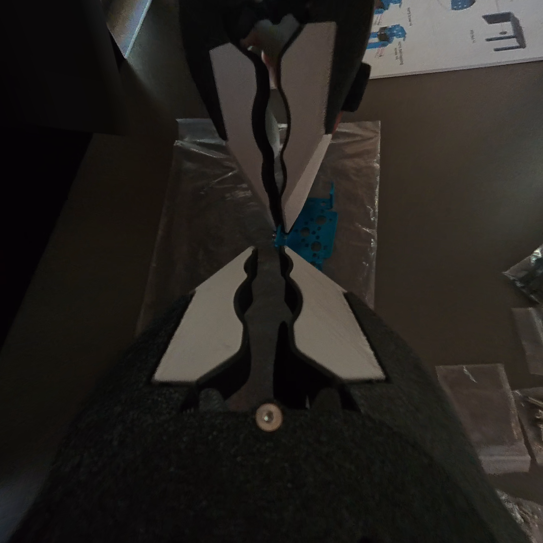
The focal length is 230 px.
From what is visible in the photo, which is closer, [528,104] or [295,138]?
[295,138]

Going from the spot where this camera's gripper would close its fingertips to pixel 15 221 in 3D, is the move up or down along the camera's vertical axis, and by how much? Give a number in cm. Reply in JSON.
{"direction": "up", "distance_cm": 2.5}

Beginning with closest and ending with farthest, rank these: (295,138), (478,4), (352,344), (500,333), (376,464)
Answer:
(376,464)
(352,344)
(295,138)
(500,333)
(478,4)

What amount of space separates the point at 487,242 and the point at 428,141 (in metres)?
0.090

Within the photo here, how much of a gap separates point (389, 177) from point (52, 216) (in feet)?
0.964

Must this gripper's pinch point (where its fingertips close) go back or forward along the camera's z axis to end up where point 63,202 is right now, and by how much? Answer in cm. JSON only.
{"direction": "forward", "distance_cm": 6.0}

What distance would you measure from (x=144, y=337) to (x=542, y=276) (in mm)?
233

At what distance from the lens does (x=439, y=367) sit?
14.9 centimetres

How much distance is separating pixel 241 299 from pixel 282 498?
0.215 ft

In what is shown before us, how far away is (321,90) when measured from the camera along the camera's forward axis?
108 millimetres

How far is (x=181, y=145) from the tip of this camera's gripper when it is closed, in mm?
142

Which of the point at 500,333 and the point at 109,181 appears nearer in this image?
the point at 500,333

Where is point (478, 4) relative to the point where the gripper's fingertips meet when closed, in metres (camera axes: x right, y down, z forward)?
(0.183, -0.220, 0.048)

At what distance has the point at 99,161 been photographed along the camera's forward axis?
218 mm

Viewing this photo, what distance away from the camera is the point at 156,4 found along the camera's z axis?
25.3cm

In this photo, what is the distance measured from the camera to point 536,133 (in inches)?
6.79

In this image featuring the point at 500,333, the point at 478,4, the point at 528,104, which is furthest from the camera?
the point at 478,4

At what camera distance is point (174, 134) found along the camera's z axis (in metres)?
0.214

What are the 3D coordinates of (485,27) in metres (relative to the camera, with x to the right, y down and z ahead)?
(0.183, -0.209, 0.195)

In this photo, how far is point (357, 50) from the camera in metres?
0.097

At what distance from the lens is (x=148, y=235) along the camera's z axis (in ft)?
0.640

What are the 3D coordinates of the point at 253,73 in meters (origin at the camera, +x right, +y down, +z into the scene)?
(-0.009, -0.098, 0.113)

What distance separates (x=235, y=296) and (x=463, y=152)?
211 millimetres

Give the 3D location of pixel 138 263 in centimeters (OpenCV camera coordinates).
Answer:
(-11.1, -0.7, 19.1)

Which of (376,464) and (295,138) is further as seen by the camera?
(295,138)

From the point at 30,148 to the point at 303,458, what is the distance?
277 mm

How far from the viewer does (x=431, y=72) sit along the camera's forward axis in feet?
0.635
